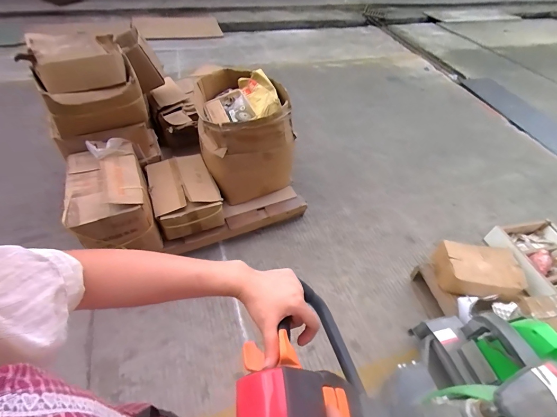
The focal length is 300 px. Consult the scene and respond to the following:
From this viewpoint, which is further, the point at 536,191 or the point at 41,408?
the point at 536,191

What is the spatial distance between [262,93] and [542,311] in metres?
1.501

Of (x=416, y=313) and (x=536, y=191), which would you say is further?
(x=536, y=191)

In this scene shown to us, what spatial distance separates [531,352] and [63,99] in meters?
1.945

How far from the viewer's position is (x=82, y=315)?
1.327 m

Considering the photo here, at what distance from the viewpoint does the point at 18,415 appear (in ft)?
0.621

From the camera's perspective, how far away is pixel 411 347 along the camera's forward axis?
4.341 ft

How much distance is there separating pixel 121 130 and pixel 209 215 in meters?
0.597

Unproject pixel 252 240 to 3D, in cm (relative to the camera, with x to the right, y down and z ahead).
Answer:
(-14.3, 17.5, 163.4)

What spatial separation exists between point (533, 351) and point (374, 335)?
0.641m

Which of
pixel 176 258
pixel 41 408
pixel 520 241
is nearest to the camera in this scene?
pixel 41 408

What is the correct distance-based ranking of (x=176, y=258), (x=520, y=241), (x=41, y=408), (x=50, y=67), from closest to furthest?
(x=41, y=408), (x=176, y=258), (x=50, y=67), (x=520, y=241)

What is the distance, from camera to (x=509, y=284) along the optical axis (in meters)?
1.283

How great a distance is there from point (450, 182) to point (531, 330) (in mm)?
1451

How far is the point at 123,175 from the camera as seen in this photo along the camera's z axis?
1.271 metres

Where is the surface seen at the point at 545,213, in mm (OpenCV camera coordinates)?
(1756, 33, 1969)

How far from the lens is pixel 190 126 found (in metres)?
1.825

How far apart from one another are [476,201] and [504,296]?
2.932 ft

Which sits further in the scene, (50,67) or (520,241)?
(520,241)

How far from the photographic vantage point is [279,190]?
5.703ft

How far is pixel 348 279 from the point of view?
156.2 centimetres

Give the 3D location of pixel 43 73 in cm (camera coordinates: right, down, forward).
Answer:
(-104.7, -60.2, 132.9)

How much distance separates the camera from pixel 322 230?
1749mm
